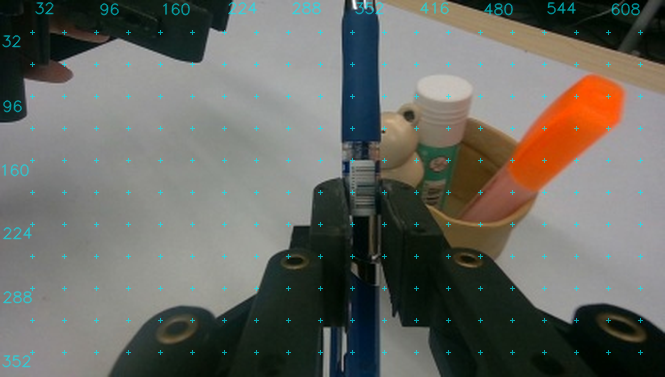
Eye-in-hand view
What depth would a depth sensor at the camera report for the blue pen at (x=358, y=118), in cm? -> 8cm
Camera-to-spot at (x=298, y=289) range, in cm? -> 6cm
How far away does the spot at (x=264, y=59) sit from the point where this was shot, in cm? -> 38cm
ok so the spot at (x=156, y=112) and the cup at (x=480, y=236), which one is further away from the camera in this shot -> the spot at (x=156, y=112)
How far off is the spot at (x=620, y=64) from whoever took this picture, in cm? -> 36cm
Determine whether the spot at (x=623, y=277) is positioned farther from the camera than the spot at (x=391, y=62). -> no
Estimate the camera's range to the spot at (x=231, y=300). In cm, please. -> 21cm
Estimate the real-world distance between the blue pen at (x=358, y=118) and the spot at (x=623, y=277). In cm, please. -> 21cm
